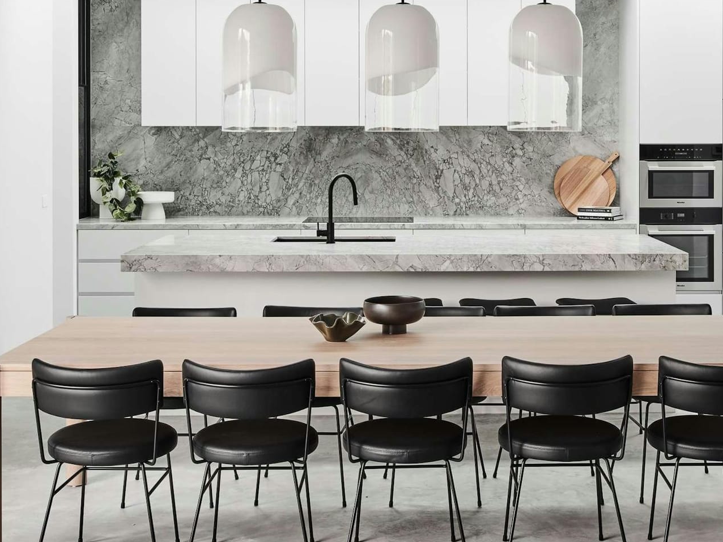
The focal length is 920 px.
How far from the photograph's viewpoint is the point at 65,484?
3168 millimetres

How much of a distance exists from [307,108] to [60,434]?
13.4ft

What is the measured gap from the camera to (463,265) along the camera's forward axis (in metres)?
4.55

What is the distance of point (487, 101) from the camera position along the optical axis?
268 inches

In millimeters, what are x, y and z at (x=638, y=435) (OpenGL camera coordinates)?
(1427, -849, -4672)

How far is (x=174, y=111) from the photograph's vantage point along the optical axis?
689cm

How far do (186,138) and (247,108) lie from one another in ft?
13.4

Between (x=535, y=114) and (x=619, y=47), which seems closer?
(x=535, y=114)

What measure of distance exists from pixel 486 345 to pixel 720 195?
3.79 meters

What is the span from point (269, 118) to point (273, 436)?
1195 mm

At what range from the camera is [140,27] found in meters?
7.20

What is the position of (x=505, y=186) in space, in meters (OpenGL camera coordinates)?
(1.17, 0.69, -7.33)

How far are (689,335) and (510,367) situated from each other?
910 millimetres

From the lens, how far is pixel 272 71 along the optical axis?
136 inches

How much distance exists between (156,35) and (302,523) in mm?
4714

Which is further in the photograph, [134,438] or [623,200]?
[623,200]

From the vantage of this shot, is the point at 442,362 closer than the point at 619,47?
Yes

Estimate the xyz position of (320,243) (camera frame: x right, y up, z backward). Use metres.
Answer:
(-0.22, 0.15, -5.09)

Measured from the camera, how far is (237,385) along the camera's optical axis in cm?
297

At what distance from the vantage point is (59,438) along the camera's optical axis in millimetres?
3205

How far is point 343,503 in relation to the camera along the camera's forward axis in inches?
150
